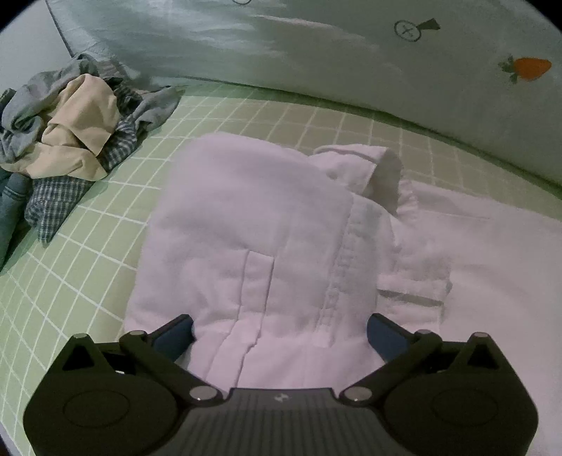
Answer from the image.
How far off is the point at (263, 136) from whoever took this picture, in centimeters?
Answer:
Its depth is about 29.5 centimeters.
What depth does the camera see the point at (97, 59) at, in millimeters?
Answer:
Maybe 373 millimeters.
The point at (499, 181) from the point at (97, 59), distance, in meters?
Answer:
0.804 meters or so.
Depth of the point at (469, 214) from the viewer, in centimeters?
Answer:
The point at (469, 214) sits about 20.1 centimeters away.
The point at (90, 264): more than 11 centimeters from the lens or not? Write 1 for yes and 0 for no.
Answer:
1
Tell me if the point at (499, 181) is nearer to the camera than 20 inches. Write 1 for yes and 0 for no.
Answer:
1
